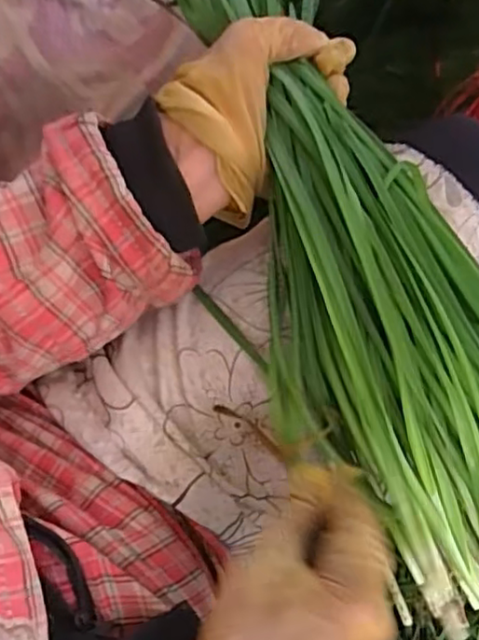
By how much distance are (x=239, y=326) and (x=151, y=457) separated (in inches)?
3.50

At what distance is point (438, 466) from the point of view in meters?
0.287

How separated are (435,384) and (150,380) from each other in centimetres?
16.5

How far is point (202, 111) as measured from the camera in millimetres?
316

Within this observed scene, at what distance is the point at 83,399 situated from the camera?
0.376m

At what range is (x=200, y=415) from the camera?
0.367 metres

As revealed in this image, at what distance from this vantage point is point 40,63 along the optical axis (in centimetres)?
61.4

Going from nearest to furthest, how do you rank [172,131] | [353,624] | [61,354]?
[353,624], [172,131], [61,354]

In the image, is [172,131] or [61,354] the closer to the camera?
[172,131]

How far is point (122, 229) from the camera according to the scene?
0.316 metres

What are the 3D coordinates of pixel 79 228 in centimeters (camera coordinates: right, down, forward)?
(-7.2, -3.9, 31.3)

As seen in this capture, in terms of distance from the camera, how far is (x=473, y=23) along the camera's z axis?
739 millimetres

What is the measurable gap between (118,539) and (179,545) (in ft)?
0.116

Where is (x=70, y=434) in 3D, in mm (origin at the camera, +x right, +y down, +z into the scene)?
(-94, 67, 361)

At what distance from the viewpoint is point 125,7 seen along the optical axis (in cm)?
59.6

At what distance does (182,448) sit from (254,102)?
18.4 cm

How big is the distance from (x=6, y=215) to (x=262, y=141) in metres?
0.128

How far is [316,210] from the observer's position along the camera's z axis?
316 millimetres

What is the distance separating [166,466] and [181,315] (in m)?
0.087

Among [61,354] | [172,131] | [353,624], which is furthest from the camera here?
[61,354]

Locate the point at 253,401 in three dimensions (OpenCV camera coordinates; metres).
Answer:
(0.009, 0.050, 0.367)
